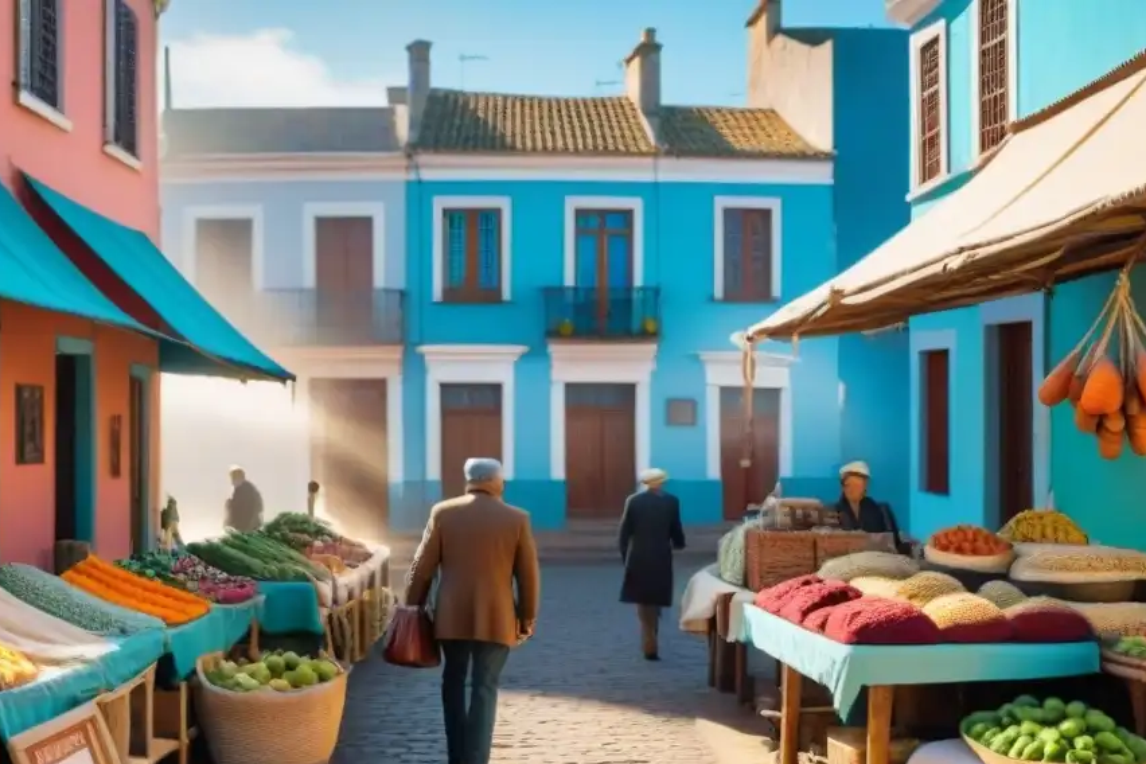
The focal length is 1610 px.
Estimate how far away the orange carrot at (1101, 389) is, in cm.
743.8
